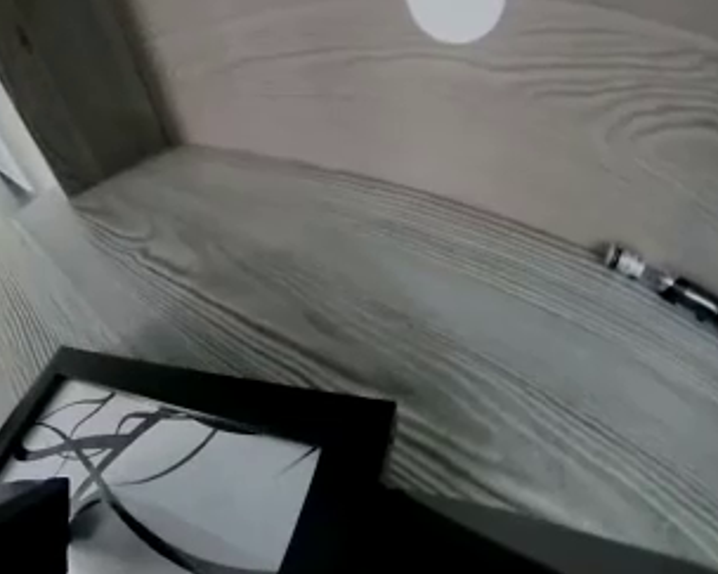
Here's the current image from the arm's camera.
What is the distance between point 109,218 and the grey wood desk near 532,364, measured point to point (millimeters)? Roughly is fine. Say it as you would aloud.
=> three hundred one millimetres
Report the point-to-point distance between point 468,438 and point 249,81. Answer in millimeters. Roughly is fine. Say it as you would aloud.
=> two hundred seventy-one millimetres
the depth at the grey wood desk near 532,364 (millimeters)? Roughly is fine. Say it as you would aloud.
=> one hundred forty-seven millimetres
